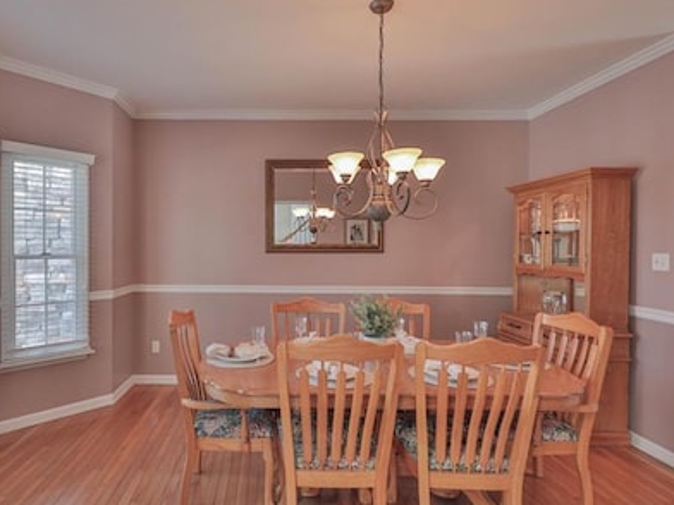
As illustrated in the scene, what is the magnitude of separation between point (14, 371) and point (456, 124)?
4474mm

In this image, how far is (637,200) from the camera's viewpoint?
11.9ft

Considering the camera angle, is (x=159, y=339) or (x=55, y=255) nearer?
(x=55, y=255)

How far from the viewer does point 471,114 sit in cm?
484

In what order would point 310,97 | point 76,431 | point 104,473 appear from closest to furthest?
point 104,473 < point 76,431 < point 310,97

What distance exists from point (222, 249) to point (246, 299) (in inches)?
21.7

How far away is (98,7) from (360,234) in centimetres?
299

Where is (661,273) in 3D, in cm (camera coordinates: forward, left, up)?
(344, -213, -14)

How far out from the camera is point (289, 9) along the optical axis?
2.63 meters

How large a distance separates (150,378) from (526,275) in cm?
368

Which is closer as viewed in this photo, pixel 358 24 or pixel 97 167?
pixel 358 24

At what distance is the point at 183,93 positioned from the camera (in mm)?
3999

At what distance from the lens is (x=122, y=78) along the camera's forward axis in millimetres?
3573

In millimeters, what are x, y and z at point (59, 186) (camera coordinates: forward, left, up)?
(3550, 2244, 536)

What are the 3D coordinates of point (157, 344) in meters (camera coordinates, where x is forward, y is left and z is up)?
(4.53, 1.80, -0.91)

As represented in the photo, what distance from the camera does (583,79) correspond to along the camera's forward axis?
13.2 ft

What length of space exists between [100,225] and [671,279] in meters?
4.23

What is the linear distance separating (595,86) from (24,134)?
14.7 feet

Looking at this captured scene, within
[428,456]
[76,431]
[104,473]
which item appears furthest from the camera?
[76,431]

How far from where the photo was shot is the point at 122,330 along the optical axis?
13.7ft

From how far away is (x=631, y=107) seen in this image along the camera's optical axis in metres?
3.67

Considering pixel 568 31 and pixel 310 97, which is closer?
pixel 568 31

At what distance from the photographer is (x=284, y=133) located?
4.66 meters
